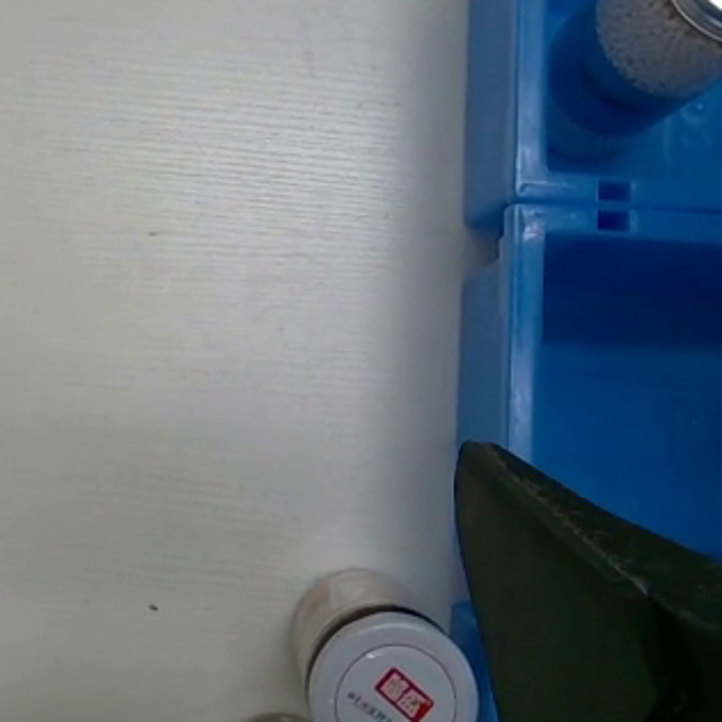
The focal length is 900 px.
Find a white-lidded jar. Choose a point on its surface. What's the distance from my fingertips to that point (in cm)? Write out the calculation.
Where the fingertips would meet: at (200, 460), depth ≈ 14.9 cm
White-lidded jar: at (390, 684), depth ≈ 32.6 cm
Ahead = object depth − fingertip depth = 32.6 − 14.9 = 17.7 cm
Right of the fingertips ≈ 6.3 cm
Down from the fingertips ≈ 10.1 cm
Straight-line distance = √(ahead² + right² + down²) = √(17.7² + 6.3² + 10.1²) = 21.3 cm
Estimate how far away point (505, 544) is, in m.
0.122
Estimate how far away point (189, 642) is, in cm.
41.9
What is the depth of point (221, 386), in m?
0.424
